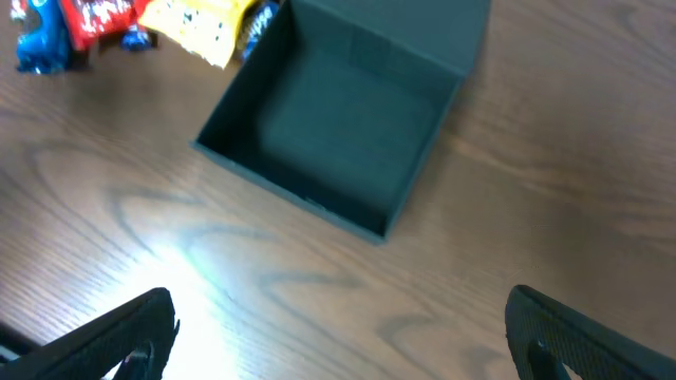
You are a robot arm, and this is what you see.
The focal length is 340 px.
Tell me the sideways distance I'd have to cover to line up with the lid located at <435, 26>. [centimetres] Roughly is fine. 10 cm to the right.
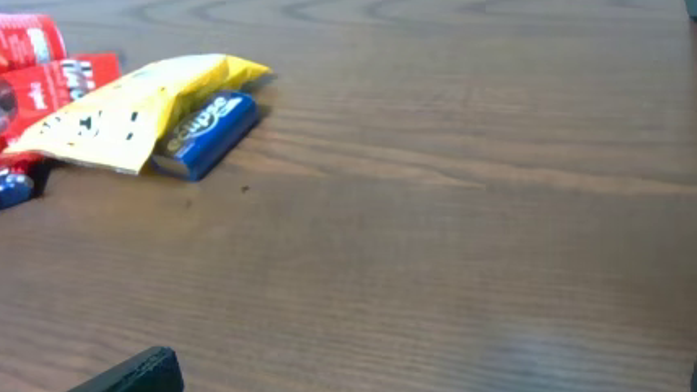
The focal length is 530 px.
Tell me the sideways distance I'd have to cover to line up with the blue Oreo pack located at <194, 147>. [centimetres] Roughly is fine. 16 cm to the left.
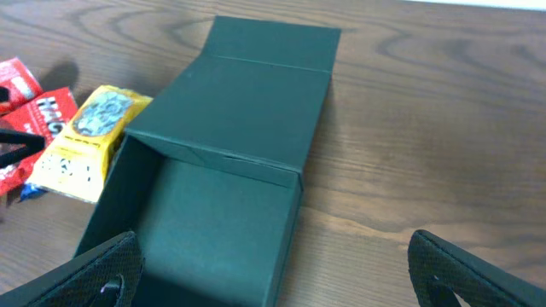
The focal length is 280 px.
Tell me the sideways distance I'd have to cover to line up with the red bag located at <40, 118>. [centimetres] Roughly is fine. 31 cm to the left.
